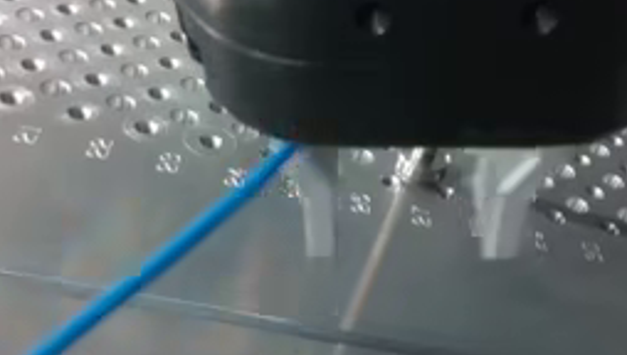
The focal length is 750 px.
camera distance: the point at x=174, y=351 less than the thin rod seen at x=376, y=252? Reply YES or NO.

YES

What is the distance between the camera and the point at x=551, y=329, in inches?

8.3 in

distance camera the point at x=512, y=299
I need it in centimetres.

21.6 cm

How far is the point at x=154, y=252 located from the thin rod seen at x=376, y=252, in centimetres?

6.3 cm

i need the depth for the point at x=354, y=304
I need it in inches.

7.9 in

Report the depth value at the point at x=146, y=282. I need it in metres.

0.190 m

